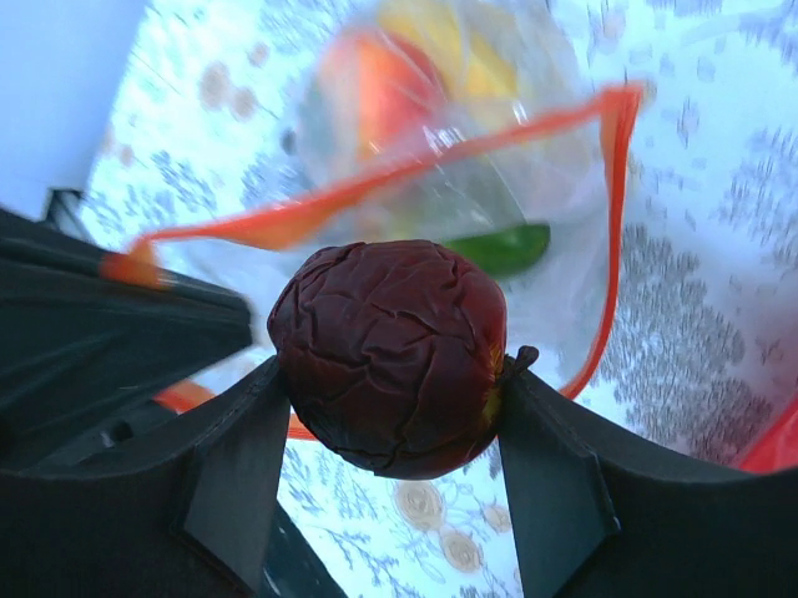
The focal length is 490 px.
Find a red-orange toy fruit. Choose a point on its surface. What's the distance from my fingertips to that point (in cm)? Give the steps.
Where the fingertips would meet: pixel (394, 367), depth ≈ 14.9 cm
Red-orange toy fruit: pixel (389, 330), depth ≈ 11.0 cm
Forward = object depth - fingertip depth = 11.0 - 14.9 = -3.9 cm
Right of the fingertips ≈ -0.1 cm
Down from the fingertips ≈ -1.3 cm
Straight-line distance = sqrt(forward^2 + right^2 + down^2) = sqrt((-3.9)^2 + (-0.1)^2 + (-1.3)^2) = 4.1 cm
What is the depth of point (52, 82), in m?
0.464
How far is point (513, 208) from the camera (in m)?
0.253
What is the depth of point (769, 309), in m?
0.222
